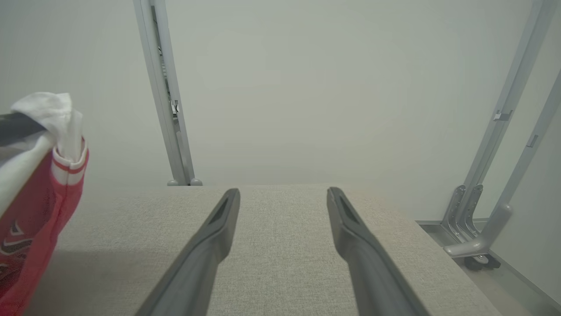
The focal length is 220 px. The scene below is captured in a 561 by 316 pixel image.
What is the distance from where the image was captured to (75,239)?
0.959ft

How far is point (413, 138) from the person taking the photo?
2.282 ft

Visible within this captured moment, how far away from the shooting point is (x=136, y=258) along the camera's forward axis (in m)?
0.265

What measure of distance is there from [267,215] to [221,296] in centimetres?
15.2

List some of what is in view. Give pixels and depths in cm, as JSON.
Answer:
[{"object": "garment", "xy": [48, 175], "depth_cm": 14.3}]

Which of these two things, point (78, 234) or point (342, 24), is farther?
point (342, 24)

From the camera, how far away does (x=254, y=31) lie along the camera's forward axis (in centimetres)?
57.0

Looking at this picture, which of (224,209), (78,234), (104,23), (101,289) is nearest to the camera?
(224,209)

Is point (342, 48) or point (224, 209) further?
point (342, 48)

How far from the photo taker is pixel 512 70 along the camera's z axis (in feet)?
1.920

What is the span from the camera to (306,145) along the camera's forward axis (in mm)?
712

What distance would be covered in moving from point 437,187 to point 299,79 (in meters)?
0.622

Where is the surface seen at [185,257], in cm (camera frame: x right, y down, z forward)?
(-3.0, 2.6, 6.9)

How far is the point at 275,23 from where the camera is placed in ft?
1.846

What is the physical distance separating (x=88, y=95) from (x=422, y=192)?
113.6 centimetres

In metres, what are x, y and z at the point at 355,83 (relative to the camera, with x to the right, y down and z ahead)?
(0.220, -0.267, 0.628)

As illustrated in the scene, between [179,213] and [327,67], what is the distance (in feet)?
1.762

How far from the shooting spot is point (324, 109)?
66.1 cm
